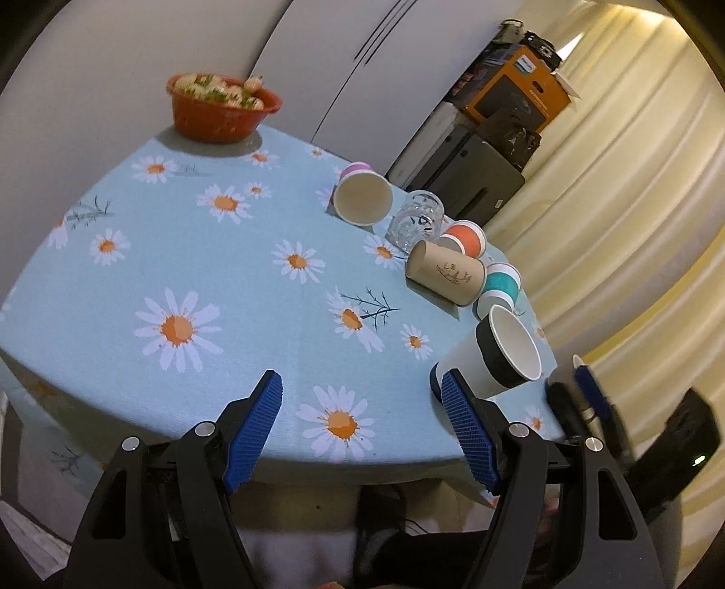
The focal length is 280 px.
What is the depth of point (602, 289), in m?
0.732
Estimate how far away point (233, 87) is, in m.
0.304
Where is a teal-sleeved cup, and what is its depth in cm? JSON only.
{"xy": [502, 287], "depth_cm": 37.4}
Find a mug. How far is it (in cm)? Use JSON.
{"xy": [497, 356], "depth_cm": 19.5}
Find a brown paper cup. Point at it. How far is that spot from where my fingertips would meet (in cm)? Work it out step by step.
Where the fingertips would meet: pixel (363, 376), depth ≈ 13.1 cm
Brown paper cup: pixel (454, 275), depth ≈ 32.3 cm
Forward = object depth − fingertip depth = 32.3 − 13.1 = 19.2 cm
Right of the fingertips ≈ 10.9 cm
Down from the fingertips ≈ -6.8 cm
Distance = √(forward² + right² + down²) = √(19.2² + 10.9² + (-6.8)²) = 23.1 cm
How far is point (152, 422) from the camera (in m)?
0.118
